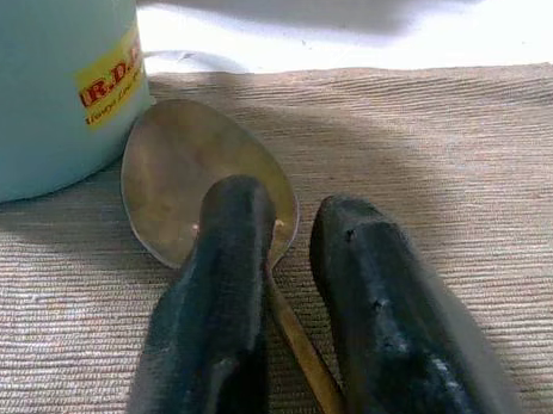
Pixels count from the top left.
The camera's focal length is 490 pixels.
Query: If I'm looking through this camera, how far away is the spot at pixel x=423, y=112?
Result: 147mm.
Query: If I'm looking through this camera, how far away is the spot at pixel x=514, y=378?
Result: 89mm.
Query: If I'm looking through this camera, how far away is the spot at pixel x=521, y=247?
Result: 110mm.
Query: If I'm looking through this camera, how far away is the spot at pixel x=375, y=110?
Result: 148mm.
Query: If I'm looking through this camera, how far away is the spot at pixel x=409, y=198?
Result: 120mm.
